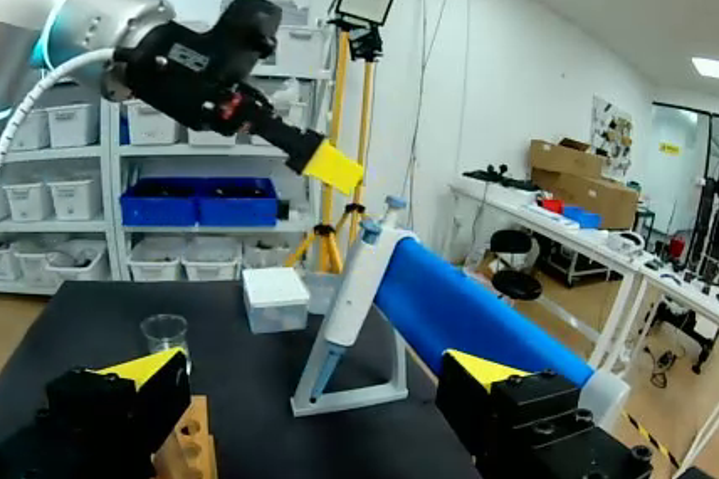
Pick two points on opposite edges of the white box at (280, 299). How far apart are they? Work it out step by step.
Real size: about 10.6 cm
Edges: (246, 302), (308, 297)
Size in pixels = sqrt((308 - 246)^2 + (302 - 297)^2) = 62 px
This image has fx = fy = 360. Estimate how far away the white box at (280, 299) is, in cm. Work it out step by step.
Distance = focal length * real size / size in pixels = 360 * 10.6 / 62 = 61.5 cm
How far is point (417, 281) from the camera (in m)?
0.269
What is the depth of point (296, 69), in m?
1.706
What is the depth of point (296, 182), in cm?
243.7
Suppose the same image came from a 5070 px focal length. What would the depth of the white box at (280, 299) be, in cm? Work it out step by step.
Distance = focal length * real size / size in pixels = 5070 * 10.6 / 62 = 866.8 cm
